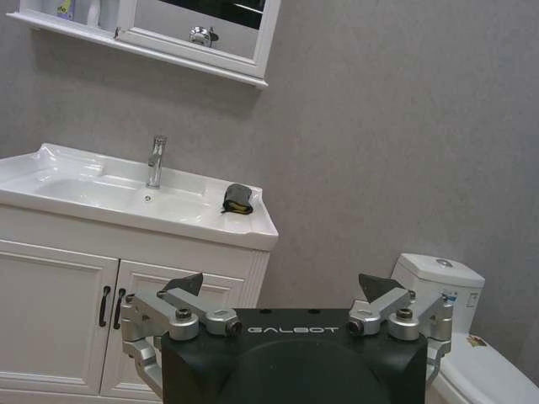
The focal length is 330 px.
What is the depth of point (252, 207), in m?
1.125
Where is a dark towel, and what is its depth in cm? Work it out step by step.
Location: (237, 198)
Endpoints: (224, 197), (249, 199)
Apparent size = sqrt((249 - 224)^2 + (199 - 197)^2) = 25 px
Actual size ≈ 9.0 cm
Distance from the camera = focal length * actual size / apparent size = 330 * 9.0 / 25 = 118.8 cm
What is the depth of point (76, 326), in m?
0.866
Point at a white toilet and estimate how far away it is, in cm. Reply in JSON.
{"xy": [437, 277], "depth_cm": 128.8}
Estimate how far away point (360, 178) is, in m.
1.334
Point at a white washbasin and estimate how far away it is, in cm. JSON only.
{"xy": [85, 182], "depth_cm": 109.0}
